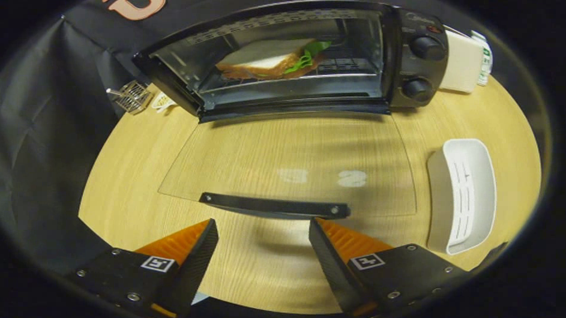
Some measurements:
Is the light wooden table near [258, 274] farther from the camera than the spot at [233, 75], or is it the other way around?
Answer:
The spot at [233, 75] is further.
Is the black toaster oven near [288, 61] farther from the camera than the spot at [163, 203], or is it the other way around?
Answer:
The spot at [163, 203] is further.
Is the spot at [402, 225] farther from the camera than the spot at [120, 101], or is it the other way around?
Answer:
The spot at [120, 101] is further.
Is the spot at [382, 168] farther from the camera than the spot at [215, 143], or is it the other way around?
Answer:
The spot at [215, 143] is further.
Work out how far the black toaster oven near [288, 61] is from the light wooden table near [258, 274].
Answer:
Estimated: 28.3cm.
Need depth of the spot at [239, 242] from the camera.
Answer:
21.4cm or so.
